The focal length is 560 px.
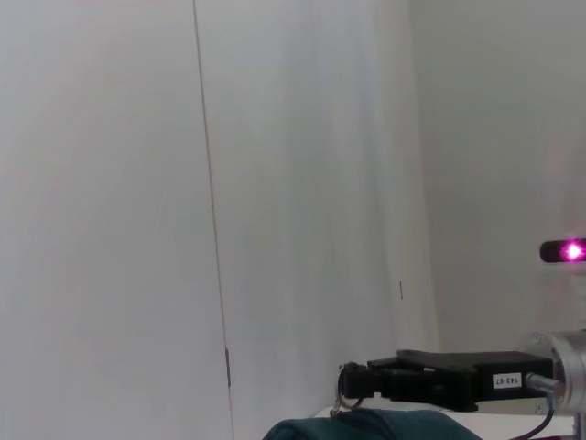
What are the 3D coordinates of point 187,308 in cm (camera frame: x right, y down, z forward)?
(-10.3, 8.9, 57.9)

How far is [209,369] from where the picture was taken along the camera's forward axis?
60.5cm

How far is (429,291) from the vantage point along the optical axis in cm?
157.8

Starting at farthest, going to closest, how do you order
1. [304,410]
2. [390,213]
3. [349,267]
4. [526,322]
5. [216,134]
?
[526,322] → [390,213] → [349,267] → [304,410] → [216,134]

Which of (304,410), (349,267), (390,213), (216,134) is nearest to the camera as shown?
(216,134)

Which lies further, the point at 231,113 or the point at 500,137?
the point at 500,137

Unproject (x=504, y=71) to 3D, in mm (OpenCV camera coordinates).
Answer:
(610, -424, 1583)

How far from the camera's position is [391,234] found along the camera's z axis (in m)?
1.26

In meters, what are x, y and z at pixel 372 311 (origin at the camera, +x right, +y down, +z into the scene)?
(0.167, 0.174, 1.097)

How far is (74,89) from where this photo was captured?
472mm

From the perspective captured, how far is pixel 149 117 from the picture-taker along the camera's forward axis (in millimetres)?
555

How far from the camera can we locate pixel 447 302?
1.63 metres

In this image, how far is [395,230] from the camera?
4.260ft

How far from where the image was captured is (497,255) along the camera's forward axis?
1580 mm

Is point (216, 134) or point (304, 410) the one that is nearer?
point (216, 134)

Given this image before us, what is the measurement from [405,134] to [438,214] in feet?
0.98

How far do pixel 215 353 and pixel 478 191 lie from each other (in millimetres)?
1190

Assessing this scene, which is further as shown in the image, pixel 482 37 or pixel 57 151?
pixel 482 37

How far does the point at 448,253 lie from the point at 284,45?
0.98 meters

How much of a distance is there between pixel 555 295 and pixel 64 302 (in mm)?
1412

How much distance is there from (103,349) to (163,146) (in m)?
0.21

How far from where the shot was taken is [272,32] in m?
0.82

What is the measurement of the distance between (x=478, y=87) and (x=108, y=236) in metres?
1.38
